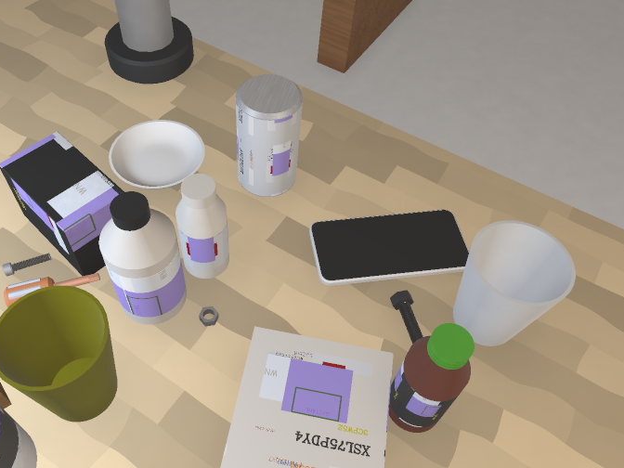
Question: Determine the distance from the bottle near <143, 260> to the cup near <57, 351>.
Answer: 11.8 cm.

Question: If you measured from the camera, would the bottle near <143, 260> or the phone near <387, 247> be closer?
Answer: The bottle.

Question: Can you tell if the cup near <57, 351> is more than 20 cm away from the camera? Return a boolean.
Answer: True

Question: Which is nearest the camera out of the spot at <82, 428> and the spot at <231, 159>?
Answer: The spot at <82, 428>.

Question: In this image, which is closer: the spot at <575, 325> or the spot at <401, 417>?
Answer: The spot at <401, 417>.

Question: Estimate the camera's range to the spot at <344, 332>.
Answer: 55.1 cm.

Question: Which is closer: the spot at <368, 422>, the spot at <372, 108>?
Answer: The spot at <368, 422>.

